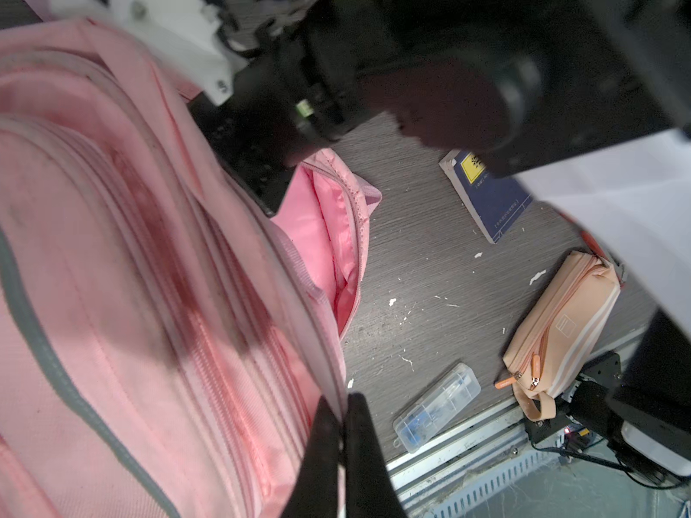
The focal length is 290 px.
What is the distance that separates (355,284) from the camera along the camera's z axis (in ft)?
1.02

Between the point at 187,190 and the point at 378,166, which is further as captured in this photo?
the point at 378,166

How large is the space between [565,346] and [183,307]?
496 mm

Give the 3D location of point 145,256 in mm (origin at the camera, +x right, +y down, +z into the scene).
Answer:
(-80, -1, 113)

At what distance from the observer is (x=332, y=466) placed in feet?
0.21

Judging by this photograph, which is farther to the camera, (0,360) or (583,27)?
(0,360)

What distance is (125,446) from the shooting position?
0.12 meters

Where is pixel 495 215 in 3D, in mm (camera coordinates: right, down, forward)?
(197, -54, 389)

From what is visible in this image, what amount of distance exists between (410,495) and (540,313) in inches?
11.45

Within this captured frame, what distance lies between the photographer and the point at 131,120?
11.3 cm

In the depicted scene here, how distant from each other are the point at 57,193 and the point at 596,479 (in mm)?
766

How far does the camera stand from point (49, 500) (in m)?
0.12

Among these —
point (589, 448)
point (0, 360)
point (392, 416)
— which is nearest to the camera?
point (0, 360)

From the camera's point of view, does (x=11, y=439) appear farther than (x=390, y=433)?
No

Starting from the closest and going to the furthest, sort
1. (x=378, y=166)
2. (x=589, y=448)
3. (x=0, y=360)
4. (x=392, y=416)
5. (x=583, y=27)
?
(x=583, y=27)
(x=0, y=360)
(x=378, y=166)
(x=392, y=416)
(x=589, y=448)

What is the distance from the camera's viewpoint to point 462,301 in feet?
1.29

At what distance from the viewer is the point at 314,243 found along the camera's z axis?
0.998ft

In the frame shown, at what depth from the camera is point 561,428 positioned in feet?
1.49

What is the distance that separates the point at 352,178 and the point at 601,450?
0.59 m

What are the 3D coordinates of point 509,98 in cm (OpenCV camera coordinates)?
(3.4, -3.1, 6.1)

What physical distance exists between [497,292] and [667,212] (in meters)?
0.36

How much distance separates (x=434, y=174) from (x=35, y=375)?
0.37 metres

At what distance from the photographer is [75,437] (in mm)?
113
